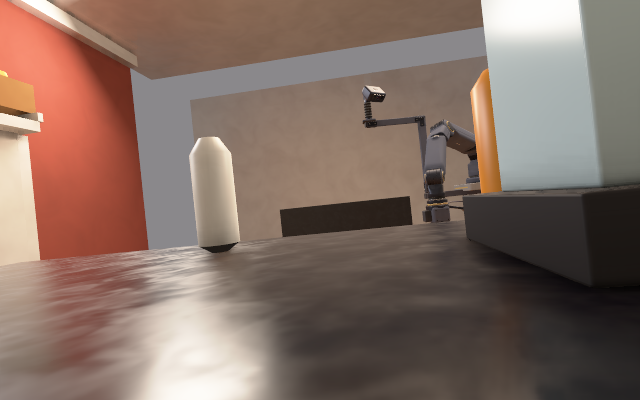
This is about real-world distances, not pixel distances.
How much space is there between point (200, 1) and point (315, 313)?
152.71 inches

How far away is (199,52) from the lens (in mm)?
4370

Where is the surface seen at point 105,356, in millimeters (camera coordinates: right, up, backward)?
(-78, -57, -128)

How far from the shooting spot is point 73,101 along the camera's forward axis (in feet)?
10.94

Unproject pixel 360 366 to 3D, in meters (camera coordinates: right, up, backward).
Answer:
(0.011, -0.047, -0.100)

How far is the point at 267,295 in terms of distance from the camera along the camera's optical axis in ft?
0.63

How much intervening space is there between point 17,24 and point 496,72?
387.7 centimetres

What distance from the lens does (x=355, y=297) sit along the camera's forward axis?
0.557 ft

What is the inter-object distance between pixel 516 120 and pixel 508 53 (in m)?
0.05

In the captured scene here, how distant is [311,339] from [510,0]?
24.4 centimetres

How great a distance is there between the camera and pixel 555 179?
0.655 feet

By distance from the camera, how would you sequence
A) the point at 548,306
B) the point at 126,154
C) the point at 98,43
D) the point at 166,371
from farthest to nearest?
the point at 126,154 > the point at 98,43 > the point at 548,306 > the point at 166,371

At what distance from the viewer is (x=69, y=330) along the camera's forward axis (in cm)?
16.6

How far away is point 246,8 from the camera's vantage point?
3526 mm

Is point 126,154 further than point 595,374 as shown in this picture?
Yes

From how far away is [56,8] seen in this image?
3.13m

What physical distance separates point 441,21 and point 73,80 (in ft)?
13.21

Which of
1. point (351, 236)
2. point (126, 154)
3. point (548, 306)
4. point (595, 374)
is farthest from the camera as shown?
point (126, 154)

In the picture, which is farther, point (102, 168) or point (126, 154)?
point (126, 154)

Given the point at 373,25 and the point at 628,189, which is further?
the point at 373,25

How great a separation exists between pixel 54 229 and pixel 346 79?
14.791 ft

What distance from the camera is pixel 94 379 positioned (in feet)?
0.36

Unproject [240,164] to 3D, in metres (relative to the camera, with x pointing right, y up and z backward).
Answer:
(-1.366, 0.610, -6.071)
